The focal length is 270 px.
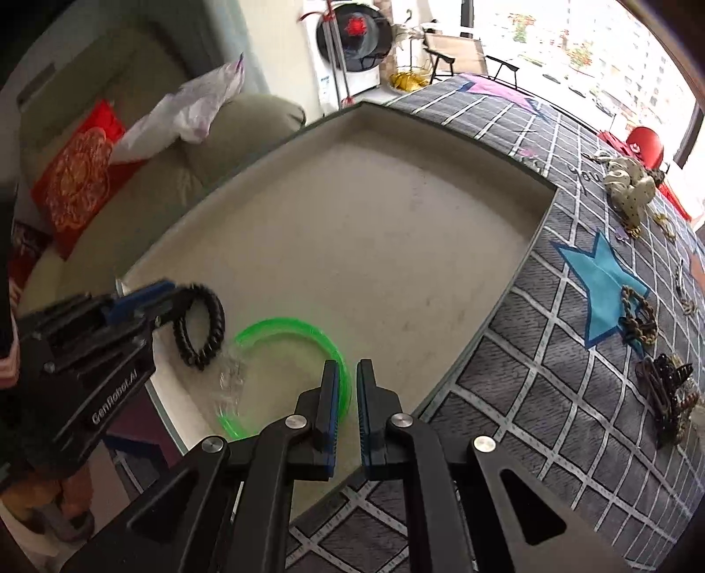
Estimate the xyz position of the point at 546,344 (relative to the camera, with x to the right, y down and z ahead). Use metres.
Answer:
(0.127, 0.028, 0.135)

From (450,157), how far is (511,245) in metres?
0.097

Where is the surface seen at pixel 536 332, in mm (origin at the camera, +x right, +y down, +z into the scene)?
(121, 19, 140)

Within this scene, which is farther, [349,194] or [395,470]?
[349,194]

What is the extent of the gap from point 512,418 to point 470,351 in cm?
4.8

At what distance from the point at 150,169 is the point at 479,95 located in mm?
704

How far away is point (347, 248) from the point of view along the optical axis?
17.8 cm

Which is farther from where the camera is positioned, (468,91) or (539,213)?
(468,91)

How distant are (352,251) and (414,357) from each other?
79mm

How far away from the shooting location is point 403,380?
0.137 meters

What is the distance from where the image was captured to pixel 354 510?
0.360ft

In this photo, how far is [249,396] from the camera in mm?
141

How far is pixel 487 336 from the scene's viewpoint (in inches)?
5.65

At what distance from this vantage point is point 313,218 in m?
0.193

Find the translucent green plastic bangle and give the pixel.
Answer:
(291, 329)

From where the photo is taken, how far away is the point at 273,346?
0.153 metres

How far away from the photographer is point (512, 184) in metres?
0.174

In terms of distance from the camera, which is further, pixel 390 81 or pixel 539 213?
pixel 390 81
